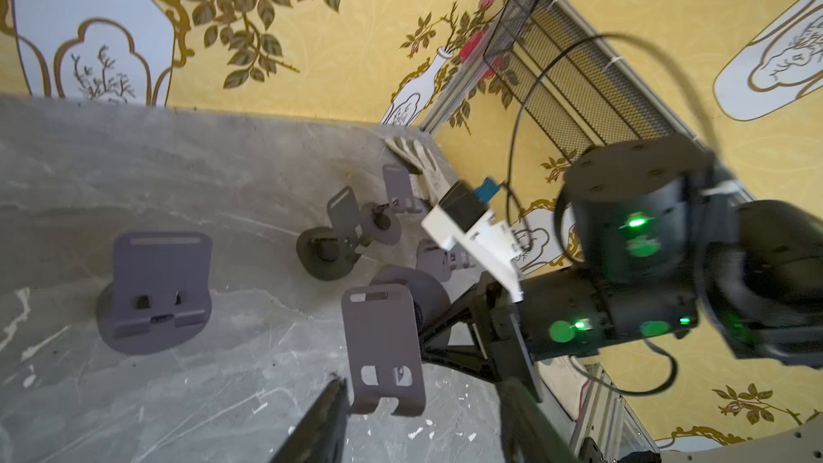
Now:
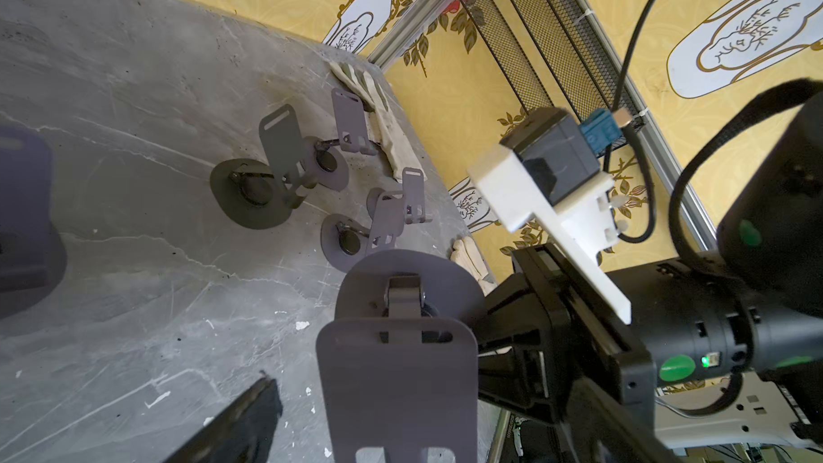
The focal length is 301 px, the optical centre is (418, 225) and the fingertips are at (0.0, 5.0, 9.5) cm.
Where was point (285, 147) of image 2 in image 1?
[345, 217]
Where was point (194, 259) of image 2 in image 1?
[285, 305]
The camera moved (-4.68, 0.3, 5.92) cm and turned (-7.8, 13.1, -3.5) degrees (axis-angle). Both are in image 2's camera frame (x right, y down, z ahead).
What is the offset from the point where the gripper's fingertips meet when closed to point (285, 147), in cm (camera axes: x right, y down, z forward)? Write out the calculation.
Same point in image 1: (345, 217)
Lens distortion: small, but non-square pixels can throw off triangulation
Estimated depth ≈ 29.3 cm
Right of the camera ≈ -13.0 cm
Down from the camera ≈ -7.1 cm
Offset = (right, down, depth) - fingertips = (-13.0, -7.1, 29.3) - (0.0, 5.0, 9.5) = (-13.0, -12.1, 19.8) cm
Between the fingers? no
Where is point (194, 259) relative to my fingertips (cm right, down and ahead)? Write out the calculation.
Same point in image 1: (285, 305)
Lens distortion: small
Corrected for the turn = (285, 305) rotated by (7.8, -13.1, 3.5) degrees = (193, 259)
Shift in x = 193 - 194 = -1 px, too small to triangulate
Estimated depth ≈ 26.4 cm
Right of the camera ≈ -19.7 cm
Down from the camera ≈ 2.8 cm
Offset = (right, down, depth) - fingertips = (-19.7, 2.8, 26.4) - (0.0, 5.0, 9.5) = (-19.7, -2.2, 16.9) cm
Between the fingers? no
